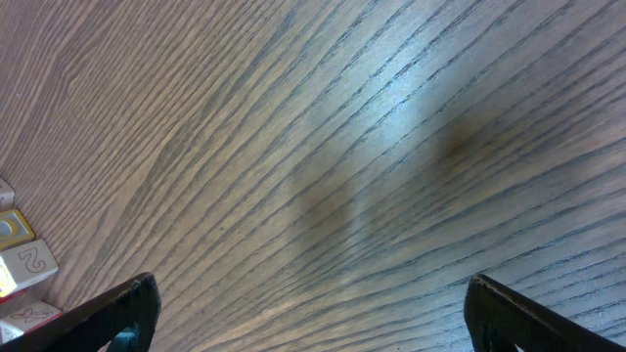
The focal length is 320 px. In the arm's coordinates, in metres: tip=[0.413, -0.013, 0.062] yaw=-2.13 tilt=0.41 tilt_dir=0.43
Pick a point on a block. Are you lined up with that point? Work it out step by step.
Block: at (33, 316)
Going straight down, the gripper lands at: (358, 218)
Offset right in the image ≈ -0.272 m
Offset up in the image ≈ -0.120 m
Image right, in the arm's axes = (cos(yaw), sin(yaw)) = (cos(-2.13), sin(-2.13)) = (-0.531, -0.848)
Image up, in the arm's axes = (-sin(yaw), cos(yaw)) = (0.848, -0.531)
Move = offset right × image right + offset up × image up = -0.272 × (-0.531, -0.848) + (-0.120) × (0.848, -0.531) = (0.043, 0.294) m
Target = tip + move = (0.413, -0.013) + (0.043, 0.294) = (0.456, 0.281) m
Length of the move = √(0.043² + 0.294²) = 0.297 m
Lined up (within 0.02 m)? 0.297 ≥ 0.02, so no
